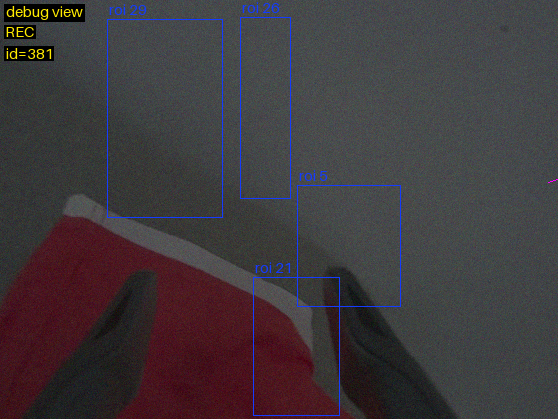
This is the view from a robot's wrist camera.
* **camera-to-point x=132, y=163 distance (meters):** 0.317
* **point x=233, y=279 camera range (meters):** 0.241
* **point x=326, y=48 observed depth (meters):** 0.414
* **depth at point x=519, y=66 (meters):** 0.399
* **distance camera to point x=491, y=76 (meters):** 0.407
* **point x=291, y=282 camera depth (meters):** 0.365
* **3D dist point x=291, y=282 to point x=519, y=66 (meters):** 0.276
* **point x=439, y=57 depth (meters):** 0.404
